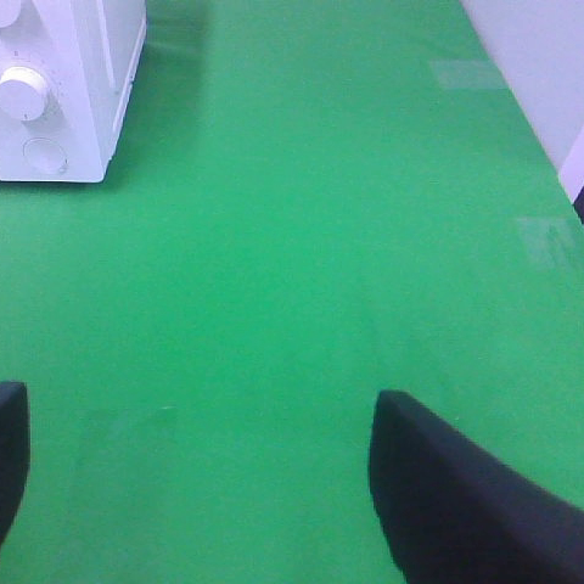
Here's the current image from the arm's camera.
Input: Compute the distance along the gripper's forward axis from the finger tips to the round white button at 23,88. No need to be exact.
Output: 36 centimetres.
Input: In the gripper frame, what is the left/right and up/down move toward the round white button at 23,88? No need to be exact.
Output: 12 centimetres left, then 4 centimetres up.
